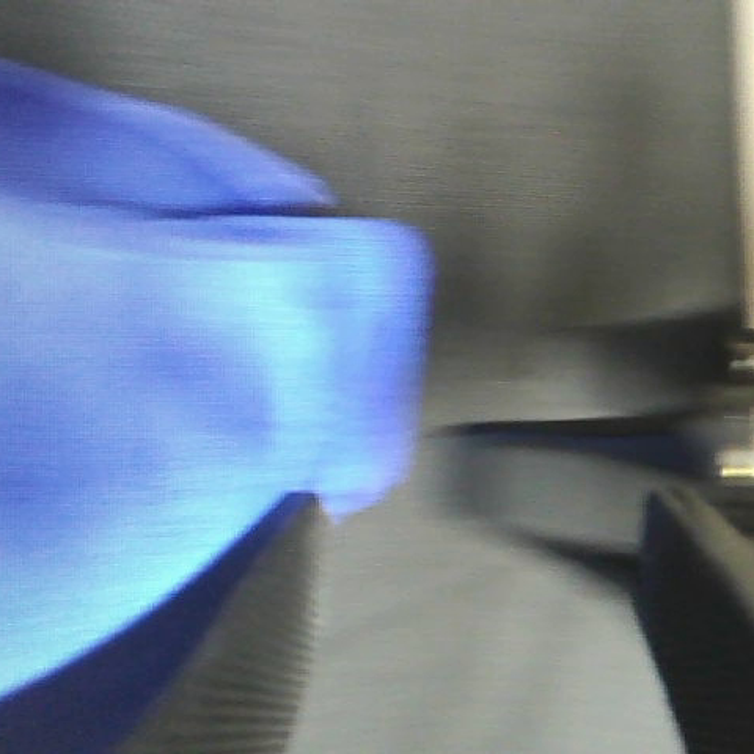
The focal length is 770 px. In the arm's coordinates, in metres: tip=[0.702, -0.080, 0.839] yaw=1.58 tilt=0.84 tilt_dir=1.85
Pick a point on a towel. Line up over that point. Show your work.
Towel: at (173, 424)
Going straight down, the gripper lands at: (167, 421)
Error right in the picture ≈ 0.001 m
Error up in the picture ≈ -0.001 m
Picture right, in the arm's axes = (cos(yaw), sin(yaw)) = (cos(1.58), sin(1.58)) = (-0.009, 1.000)
Picture up, in the arm's axes = (-sin(yaw), cos(yaw)) = (-1.000, -0.009)
Move = error right · picture right + error up · picture up = 0.001 · (-0.009, 1.000) + (-0.001) · (-1.000, -0.009) = (0.001, 0.001) m
New position = tip + move = (0.702, -0.080) + (0.001, 0.001) = (0.703, -0.079) m
Length of the move = √(0.001² + 0.001²) = 0.001 m
Lined up before the move (within 0.02 m)? 0.001 < 0.02, so yes
